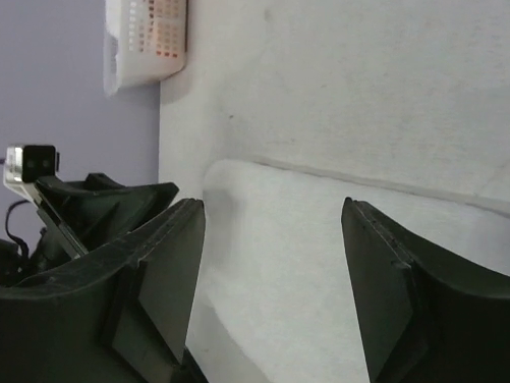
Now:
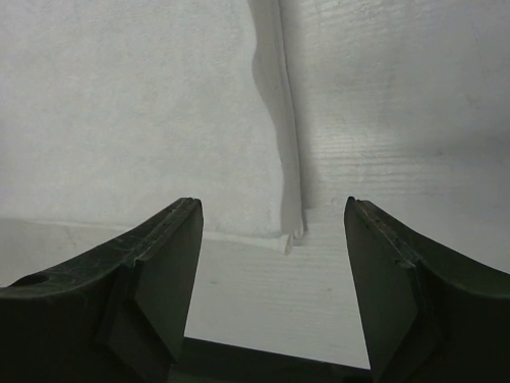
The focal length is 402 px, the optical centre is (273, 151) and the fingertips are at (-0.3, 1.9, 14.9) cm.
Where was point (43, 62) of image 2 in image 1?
[299, 240]
